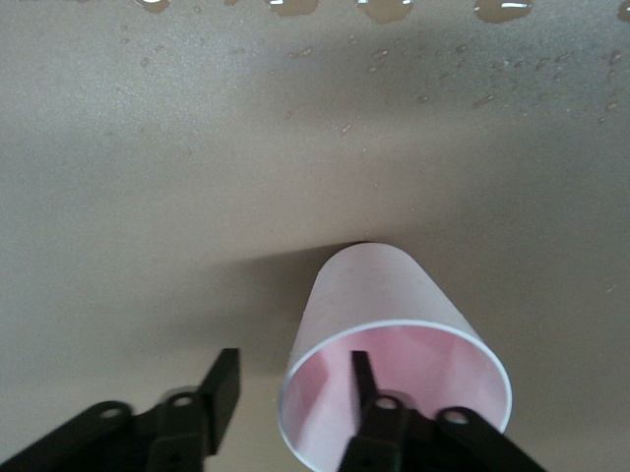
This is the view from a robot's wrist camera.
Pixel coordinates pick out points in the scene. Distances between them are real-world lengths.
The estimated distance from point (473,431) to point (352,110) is 130 millimetres.
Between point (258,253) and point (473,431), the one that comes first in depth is point (473,431).
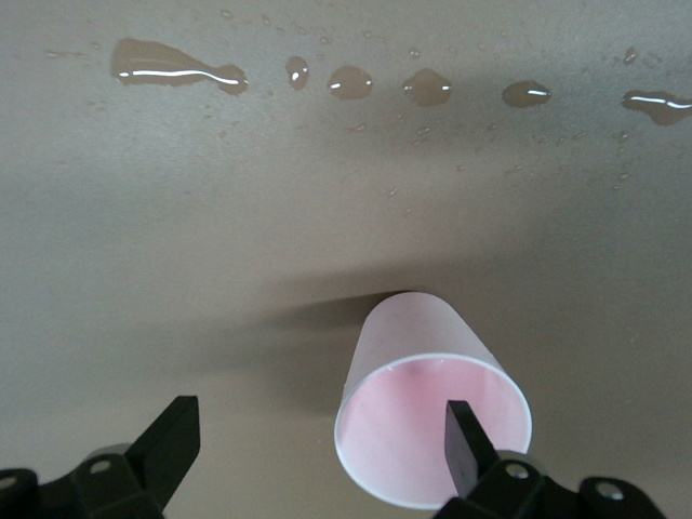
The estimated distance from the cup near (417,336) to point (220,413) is 159 millimetres.
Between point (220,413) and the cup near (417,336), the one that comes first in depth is the cup near (417,336).
